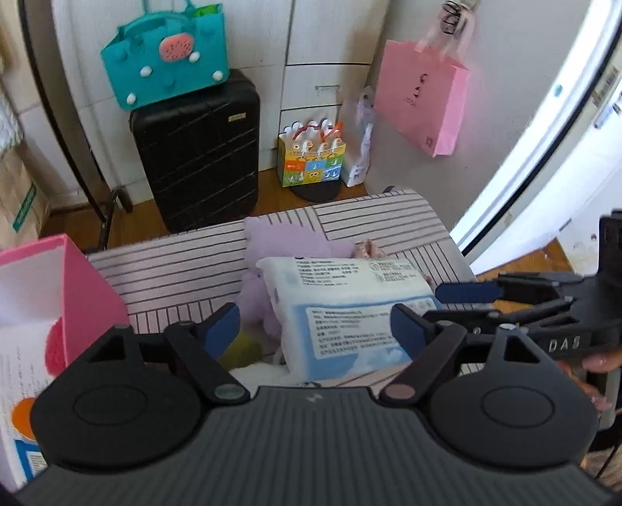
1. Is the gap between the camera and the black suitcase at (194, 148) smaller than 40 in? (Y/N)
Y
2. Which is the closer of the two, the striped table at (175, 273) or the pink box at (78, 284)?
Should be the pink box.
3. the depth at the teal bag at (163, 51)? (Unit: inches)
18.7 in.
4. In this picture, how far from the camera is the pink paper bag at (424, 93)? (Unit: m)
Around 0.678 m.
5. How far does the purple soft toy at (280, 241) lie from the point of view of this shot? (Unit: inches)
Looks like 9.7 in.
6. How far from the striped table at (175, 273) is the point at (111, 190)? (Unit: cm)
Somewhere around 97.7 cm.
